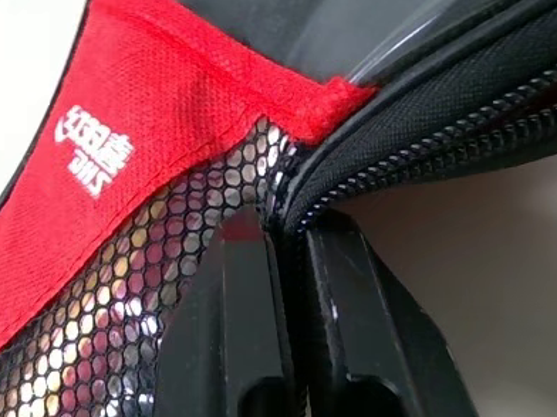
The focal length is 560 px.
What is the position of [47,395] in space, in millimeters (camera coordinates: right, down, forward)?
(-44, 36, 106)

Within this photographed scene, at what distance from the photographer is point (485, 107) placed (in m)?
0.072

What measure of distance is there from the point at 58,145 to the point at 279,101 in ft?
0.197

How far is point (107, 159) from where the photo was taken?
115mm

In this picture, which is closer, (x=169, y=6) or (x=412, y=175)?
(x=412, y=175)

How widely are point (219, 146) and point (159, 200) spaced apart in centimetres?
1.5

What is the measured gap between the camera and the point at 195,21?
0.376 feet

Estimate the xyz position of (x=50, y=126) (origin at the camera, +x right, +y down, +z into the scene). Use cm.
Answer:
(-5.6, -2.0, 13.2)

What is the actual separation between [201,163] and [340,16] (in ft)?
0.120

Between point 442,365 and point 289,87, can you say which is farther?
point 289,87

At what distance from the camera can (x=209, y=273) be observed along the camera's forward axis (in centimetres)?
7.3

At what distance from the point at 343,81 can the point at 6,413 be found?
0.303 ft

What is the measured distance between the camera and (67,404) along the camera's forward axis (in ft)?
0.339

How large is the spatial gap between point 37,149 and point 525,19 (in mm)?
110

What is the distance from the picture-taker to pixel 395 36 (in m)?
0.083

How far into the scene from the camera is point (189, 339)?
66mm

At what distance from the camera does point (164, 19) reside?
119mm

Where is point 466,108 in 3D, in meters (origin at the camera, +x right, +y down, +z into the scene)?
(0.024, -0.013, 0.073)

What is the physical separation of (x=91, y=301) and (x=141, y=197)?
0.072 feet

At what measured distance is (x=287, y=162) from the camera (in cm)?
9.2

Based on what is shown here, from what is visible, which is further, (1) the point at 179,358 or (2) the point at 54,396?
(2) the point at 54,396
